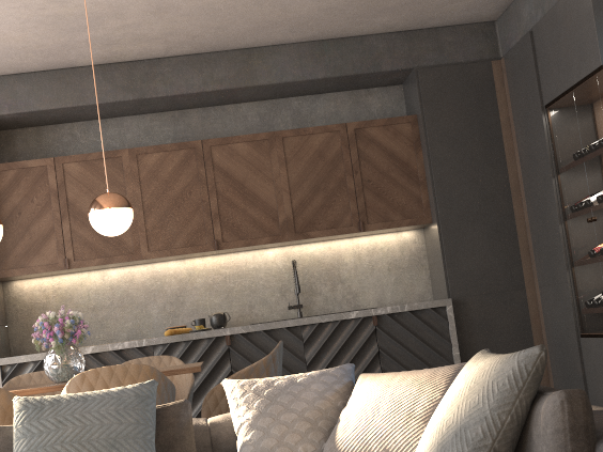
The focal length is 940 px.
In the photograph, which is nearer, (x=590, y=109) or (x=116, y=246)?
(x=590, y=109)

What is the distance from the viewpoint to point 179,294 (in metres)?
7.49

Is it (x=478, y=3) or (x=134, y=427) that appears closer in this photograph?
(x=134, y=427)

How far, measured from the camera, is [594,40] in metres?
5.73

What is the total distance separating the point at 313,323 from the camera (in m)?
6.95

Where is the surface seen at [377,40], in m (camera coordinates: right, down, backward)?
(0.59, -1.43, -7.36)

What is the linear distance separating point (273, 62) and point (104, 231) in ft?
8.91

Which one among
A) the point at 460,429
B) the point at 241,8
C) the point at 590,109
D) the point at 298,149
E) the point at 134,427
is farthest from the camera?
the point at 298,149

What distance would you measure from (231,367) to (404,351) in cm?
141

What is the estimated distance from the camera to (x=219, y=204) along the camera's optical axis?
726cm

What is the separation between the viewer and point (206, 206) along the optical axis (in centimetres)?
724

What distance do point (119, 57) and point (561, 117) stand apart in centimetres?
321

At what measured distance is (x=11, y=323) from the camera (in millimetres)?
7355

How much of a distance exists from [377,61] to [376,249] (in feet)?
4.90

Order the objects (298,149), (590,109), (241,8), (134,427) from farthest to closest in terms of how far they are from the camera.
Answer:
(298,149) → (241,8) → (590,109) → (134,427)

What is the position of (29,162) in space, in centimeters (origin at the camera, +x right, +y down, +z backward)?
(-207, -48, -717)

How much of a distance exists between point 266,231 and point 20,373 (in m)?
2.10

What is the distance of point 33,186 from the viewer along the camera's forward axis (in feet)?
23.5

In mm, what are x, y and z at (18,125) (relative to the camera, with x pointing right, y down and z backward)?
(-2230, -791, -7442)

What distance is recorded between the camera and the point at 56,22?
6.16 m

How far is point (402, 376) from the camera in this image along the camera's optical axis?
3308 mm

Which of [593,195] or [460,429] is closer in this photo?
[460,429]

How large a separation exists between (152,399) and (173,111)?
181 inches
